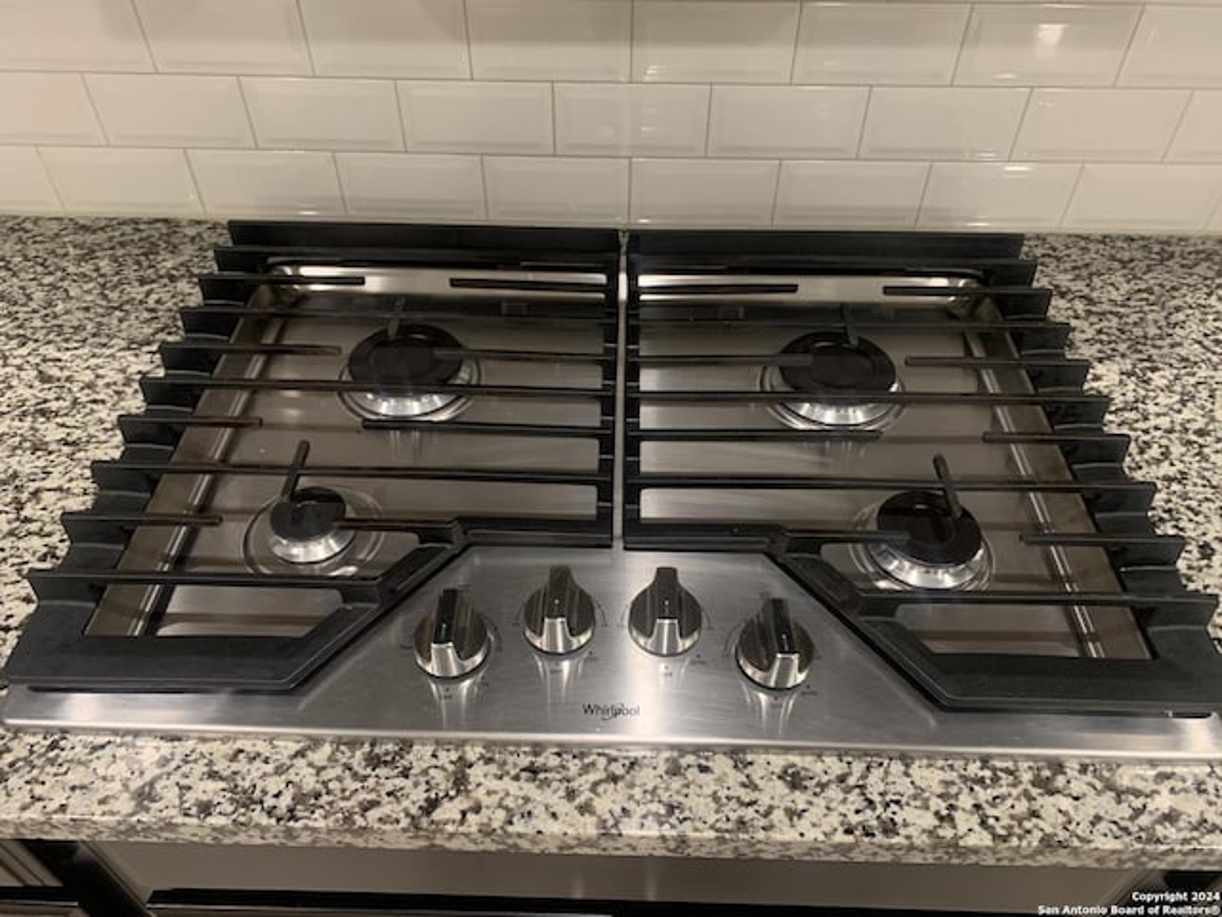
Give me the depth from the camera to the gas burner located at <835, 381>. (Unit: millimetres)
Approximately 964 millimetres.
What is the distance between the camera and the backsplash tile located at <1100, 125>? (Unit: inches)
Approximately 40.5 inches.
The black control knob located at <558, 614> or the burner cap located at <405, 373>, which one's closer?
The black control knob.
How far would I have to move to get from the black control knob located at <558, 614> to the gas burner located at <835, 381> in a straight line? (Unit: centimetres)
Approximately 32.7 centimetres.
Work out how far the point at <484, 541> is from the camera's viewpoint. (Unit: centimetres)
Approximately 83.6 centimetres.
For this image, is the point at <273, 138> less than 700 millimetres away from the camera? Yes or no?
No.
